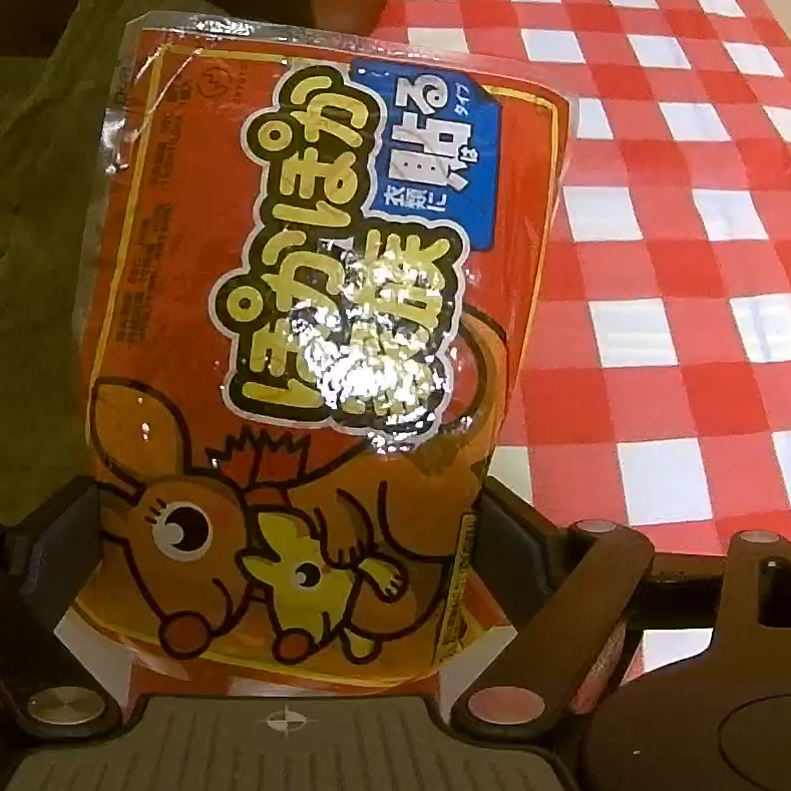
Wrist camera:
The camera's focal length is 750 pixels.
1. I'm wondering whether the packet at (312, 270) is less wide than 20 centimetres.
yes
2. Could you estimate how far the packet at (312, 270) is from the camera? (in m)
Approximately 0.134 metres.
